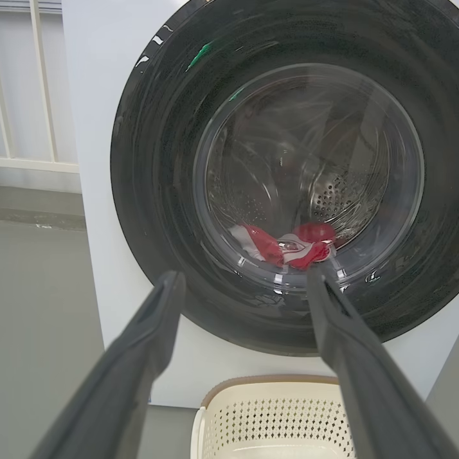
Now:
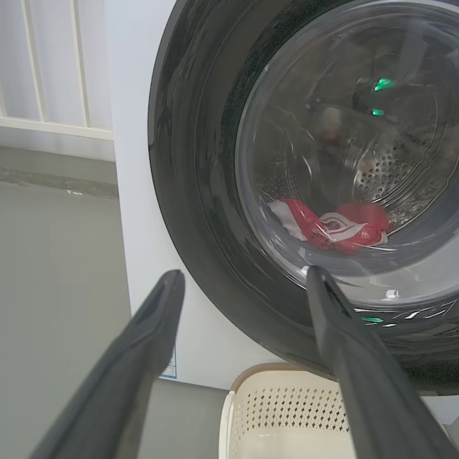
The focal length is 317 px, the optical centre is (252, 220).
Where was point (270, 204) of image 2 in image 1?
[231, 229]
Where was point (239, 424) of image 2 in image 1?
[214, 441]
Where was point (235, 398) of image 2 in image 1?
[206, 414]
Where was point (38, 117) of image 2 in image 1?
[5, 154]
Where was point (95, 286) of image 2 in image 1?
[66, 318]
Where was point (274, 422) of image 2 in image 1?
[248, 435]
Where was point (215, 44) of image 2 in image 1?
[168, 91]
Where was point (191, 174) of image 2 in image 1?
[154, 203]
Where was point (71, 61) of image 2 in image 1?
[38, 99]
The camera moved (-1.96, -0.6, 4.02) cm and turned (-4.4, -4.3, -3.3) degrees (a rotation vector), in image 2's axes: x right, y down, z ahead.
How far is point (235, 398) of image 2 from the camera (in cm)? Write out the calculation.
Match in image 1: (206, 414)
Lens distortion: small
With the camera's turn undone = (206, 414) rotated by (4.4, 4.3, 3.3) degrees = (222, 378)
Shift in y = 378 - 398 = -20 px
Pixels from centre = 378 - 220 = 158 px
Depth = (focal length * move down - pixels from centre * move ahead) / shift = (317 * (-0.6) - 158 * 4.02) / (-20) = (-190.2 - 635.16) / (-20) = -825.36 / (-20) = 41.3 cm
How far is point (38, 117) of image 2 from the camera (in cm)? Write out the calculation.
Match in image 1: (5, 154)
Lens distortion: small
With the camera's turn undone = (5, 154) rotated by (4.4, 4.3, 3.3) degrees = (41, 119)
Shift in x = 41 - 38 = 3 px, too small to triangulate
Depth by eye ≈ 98.4 cm
